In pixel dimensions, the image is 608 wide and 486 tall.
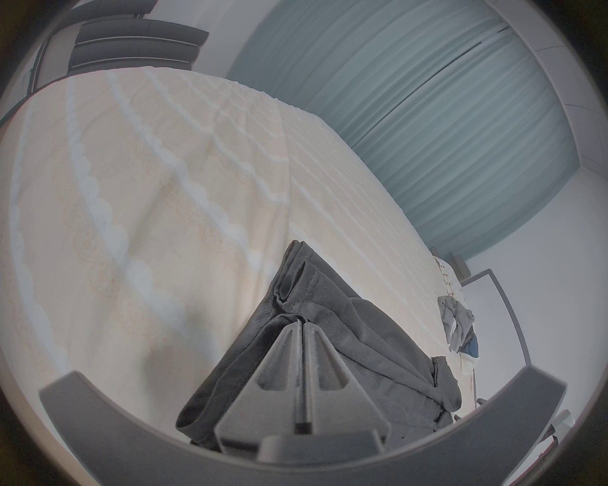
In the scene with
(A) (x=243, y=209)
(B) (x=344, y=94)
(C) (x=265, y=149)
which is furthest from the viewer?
(B) (x=344, y=94)

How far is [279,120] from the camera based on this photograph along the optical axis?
1.140ft

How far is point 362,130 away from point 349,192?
1187 mm

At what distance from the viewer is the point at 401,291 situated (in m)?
0.312

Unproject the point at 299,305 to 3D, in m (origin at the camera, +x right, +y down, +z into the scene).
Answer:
(-0.003, 0.045, 0.116)

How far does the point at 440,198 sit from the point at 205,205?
1.735 m

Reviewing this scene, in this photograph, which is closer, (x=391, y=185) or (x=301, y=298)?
(x=301, y=298)

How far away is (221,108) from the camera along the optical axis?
0.221 metres

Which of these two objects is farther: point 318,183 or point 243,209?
point 318,183

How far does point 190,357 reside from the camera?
0.230 ft

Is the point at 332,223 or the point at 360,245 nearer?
the point at 332,223

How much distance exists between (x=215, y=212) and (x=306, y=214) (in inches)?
4.73

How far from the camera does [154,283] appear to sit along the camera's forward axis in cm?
7.6

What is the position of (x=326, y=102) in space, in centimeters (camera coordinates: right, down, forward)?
(19.0, -120.6, 113.4)

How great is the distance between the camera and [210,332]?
0.085 meters

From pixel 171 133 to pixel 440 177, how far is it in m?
1.702

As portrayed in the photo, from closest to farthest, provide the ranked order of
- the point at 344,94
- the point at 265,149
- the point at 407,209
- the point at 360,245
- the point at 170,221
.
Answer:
1. the point at 170,221
2. the point at 265,149
3. the point at 360,245
4. the point at 344,94
5. the point at 407,209

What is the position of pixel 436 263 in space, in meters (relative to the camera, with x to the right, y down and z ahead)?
(1.122, 0.167, 1.159)

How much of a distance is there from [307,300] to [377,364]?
0.110 metres

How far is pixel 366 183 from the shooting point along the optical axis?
63.8 centimetres

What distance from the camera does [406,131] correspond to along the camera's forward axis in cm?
103.8

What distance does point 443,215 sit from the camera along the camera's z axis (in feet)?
4.119

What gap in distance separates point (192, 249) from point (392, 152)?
61.05 inches
